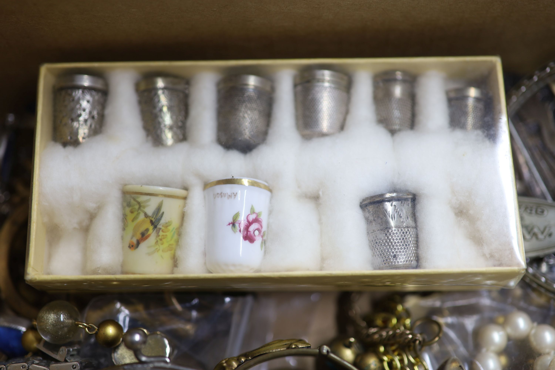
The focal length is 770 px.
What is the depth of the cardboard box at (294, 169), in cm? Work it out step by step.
Edges: (34, 173), (514, 173)
Physical span ≈ 13.9 cm
Span in pixels = 514 − 34 = 480 px
Depth = focal length × physical span ÷ span in pixels = 770 × 13.9 ÷ 480 = 22.3 cm
